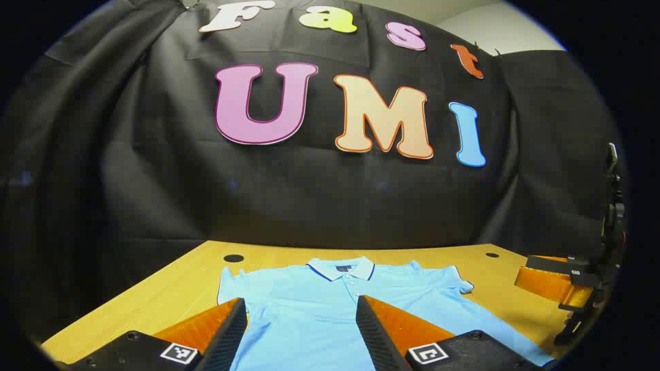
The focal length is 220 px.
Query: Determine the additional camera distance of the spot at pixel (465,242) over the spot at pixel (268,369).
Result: 54.1 cm.
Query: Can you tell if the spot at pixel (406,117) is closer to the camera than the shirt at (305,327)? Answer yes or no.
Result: No.
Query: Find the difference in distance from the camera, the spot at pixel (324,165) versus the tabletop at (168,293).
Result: 36.4 cm.
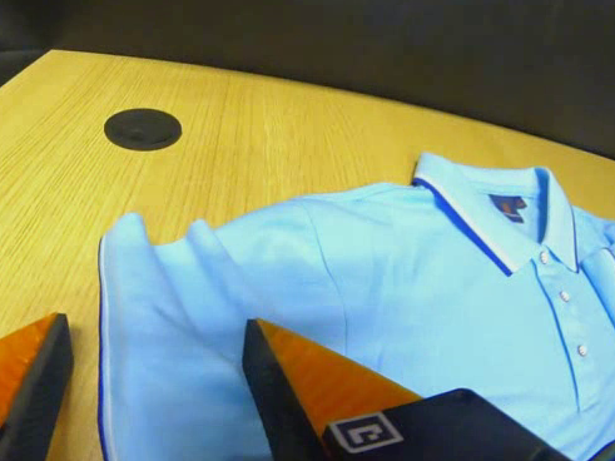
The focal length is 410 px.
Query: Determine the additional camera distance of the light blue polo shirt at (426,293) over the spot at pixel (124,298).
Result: 5.6 cm.
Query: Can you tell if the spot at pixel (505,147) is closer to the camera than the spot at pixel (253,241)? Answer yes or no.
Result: No.
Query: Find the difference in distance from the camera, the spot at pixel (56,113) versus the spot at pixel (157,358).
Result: 8.8 cm.
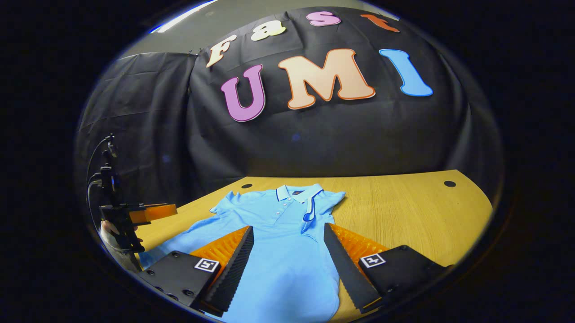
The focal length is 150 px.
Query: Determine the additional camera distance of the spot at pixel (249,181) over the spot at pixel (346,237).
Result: 60.7 cm.
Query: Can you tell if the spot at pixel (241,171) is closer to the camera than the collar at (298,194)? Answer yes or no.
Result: No.
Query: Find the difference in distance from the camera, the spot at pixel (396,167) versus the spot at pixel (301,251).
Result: 24.3 cm.
